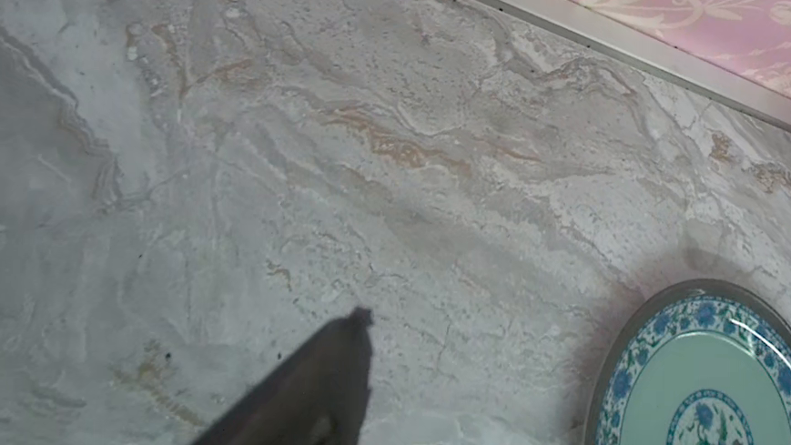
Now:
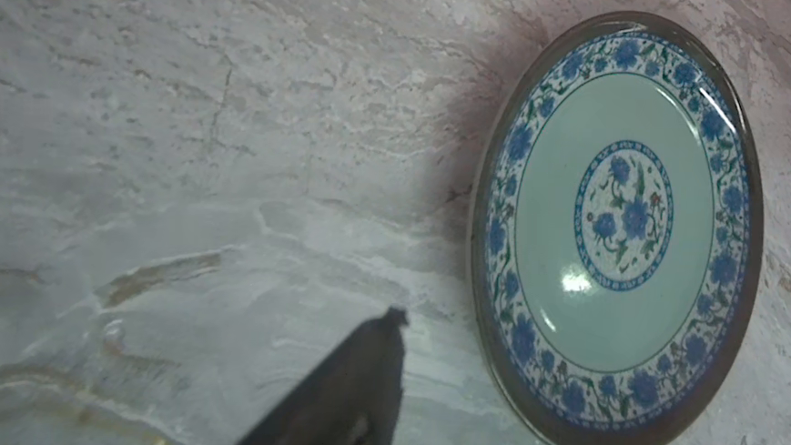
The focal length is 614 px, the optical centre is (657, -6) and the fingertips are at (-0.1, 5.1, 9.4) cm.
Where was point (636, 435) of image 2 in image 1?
out of view
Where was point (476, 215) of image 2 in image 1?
[588, 438]
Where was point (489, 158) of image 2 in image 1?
[597, 394]
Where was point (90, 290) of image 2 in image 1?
out of view
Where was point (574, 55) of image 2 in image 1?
[662, 315]
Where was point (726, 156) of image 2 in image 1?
out of view
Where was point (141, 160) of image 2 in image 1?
[402, 380]
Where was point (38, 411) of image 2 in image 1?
out of view
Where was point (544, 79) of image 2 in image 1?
[639, 334]
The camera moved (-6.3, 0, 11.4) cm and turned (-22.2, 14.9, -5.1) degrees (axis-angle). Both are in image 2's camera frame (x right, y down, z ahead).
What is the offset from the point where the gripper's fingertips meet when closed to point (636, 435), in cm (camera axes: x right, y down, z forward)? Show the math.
Same point in image 1: out of view, so can't triangulate
Estimated depth ≈ 22.2 cm
Right of the camera ≈ -0.8 cm
Down from the camera ≈ 14.9 cm
Offset = (right, down, depth) - fingertips = (-0.8, 14.9, 22.2) - (-0.1, 5.1, 9.4) = (-0.7, 9.8, 12.8) cm
Would closing now pinch that exact spot? no
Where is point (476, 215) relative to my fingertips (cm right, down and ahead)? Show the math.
Same point in image 1: (588, 438)
Lens distortion: small, but non-square pixels can throw off triangulation
Estimated depth ≈ 18.9 cm
Right of the camera ≈ -5.6 cm
Down from the camera ≈ 6.4 cm
Offset = (right, down, depth) - fingertips = (-5.6, 6.4, 18.9) - (-0.1, 5.1, 9.4) = (-5.5, 1.3, 9.5) cm
Would closing now pinch that exact spot? no
